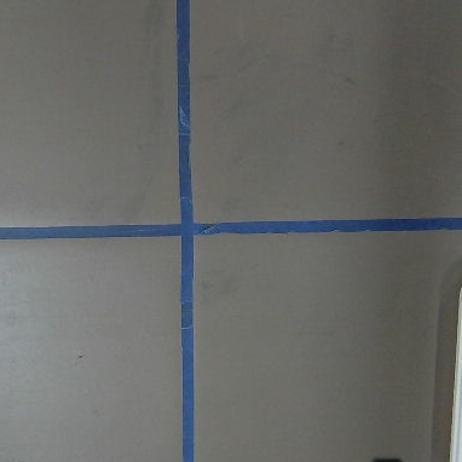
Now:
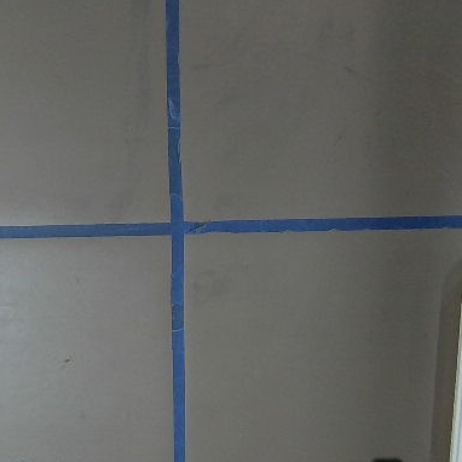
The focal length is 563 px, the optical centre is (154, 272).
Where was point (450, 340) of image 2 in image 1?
[449, 337]
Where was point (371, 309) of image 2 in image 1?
[373, 307]
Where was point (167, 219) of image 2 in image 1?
[178, 221]
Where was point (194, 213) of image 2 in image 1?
[203, 215]
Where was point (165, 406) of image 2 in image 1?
[174, 402]
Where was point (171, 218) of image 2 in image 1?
[181, 219]
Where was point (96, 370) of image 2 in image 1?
[108, 366]
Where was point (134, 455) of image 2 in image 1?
[144, 450]
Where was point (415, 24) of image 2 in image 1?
[411, 38]
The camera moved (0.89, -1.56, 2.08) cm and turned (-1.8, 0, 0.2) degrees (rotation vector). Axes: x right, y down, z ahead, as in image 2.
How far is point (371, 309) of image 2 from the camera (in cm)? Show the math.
Same point in image 1: (373, 307)
Lens distortion: small
Corrected for the turn = (373, 307) rotated by (1.8, 0, -0.2) degrees = (373, 289)
Disparity in y = 289 - 309 = -20 px
Pixels from centre = 289 - 272 = 17 px
Depth = (focal length * move down - pixels from centre * move ahead) / disparity = (563 * (-1.56) - 17 * 2.08) / (-20) = (-878.28 - 35.36) / (-20) = -913.64 / (-20) = 45.7 cm
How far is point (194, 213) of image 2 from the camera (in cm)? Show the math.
Same point in image 1: (203, 215)
Lens distortion: small
Corrected for the turn = (203, 215) rotated by (1.8, 0, -0.2) degrees = (203, 197)
Disparity in y = 197 - 213 = -16 px
Pixels from centre = 197 - 272 = -75 px
Depth = (focal length * move down - pixels from centre * move ahead) / disparity = (563 * (-1.56) - (-75) * 2.08) / (-16) = (-878.28 - (-156)) / (-16) = -722.28 / (-16) = 45.1 cm
